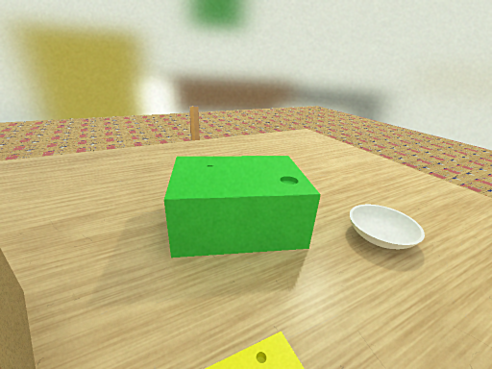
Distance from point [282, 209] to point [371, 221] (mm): 153 millimetres
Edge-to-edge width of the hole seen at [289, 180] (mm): 21 millimetres
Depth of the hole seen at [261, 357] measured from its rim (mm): 6 millimetres
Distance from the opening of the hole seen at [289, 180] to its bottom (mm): 6 millimetres
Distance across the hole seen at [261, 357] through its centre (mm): 7 millimetres
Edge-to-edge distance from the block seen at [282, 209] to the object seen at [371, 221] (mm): 58 millimetres
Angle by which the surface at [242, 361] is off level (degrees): 0°
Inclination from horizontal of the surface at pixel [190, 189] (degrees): 0°
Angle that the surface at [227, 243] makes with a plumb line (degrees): 0°
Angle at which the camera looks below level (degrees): 27°
